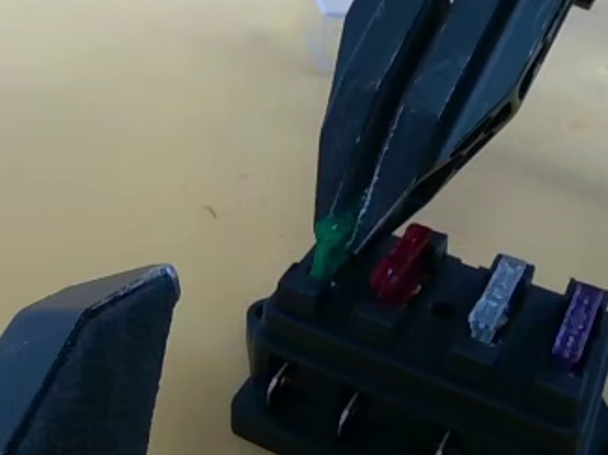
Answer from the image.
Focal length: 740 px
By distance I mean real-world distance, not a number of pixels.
The segment joining pixel (x=577, y=293) and pixel (x=97, y=293) has a length of 8.5 centimetres.
The estimated depth of pixel (x=362, y=185) from the camera is 13.3 centimetres.
The distance separating pixel (x=396, y=454) and pixel (x=319, y=409) is roughly 1.7 centimetres.
In this image, the depth of pixel (x=407, y=150) is roughly 12.6 centimetres.
Looking at pixel (x=577, y=293) and pixel (x=97, y=293), the one further back is pixel (x=577, y=293).
As far as I can tell, pixel (x=396, y=454) is 13.7 centimetres from the camera.
